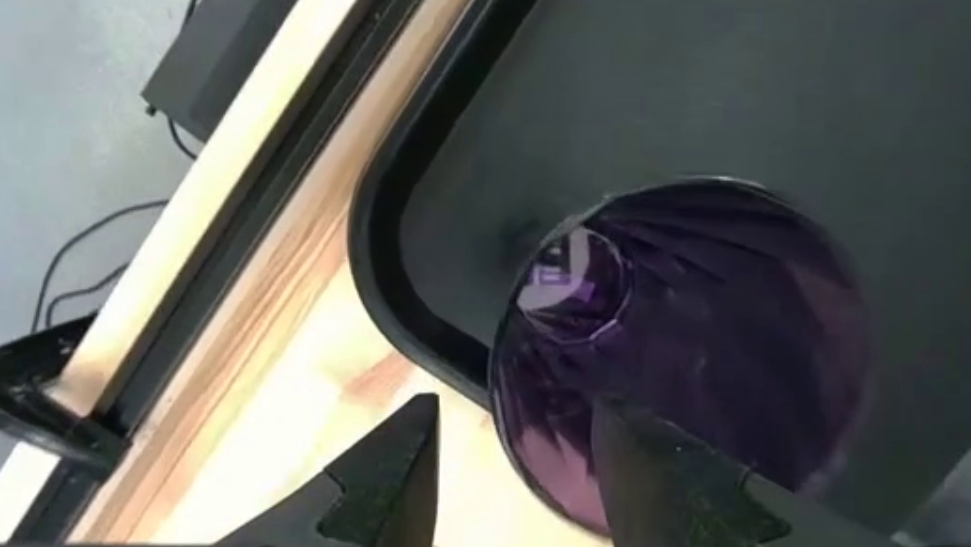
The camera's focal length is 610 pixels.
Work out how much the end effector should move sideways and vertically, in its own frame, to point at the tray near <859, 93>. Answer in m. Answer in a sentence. Go 0.172 metres right and 0.058 metres up.
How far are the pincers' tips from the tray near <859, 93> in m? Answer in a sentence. That's about 0.274 metres.
